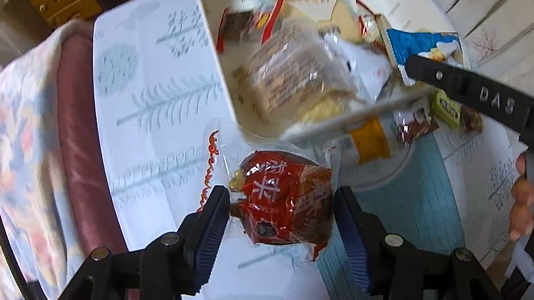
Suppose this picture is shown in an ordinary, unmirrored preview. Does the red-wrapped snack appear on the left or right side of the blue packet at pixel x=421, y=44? Left
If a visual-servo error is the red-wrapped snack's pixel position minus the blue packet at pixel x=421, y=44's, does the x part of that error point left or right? Left
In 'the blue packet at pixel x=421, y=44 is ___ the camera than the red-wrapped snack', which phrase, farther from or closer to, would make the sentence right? Farther from
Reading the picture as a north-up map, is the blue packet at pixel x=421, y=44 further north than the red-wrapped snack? Yes
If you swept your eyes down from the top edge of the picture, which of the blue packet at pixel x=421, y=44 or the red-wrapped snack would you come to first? The blue packet
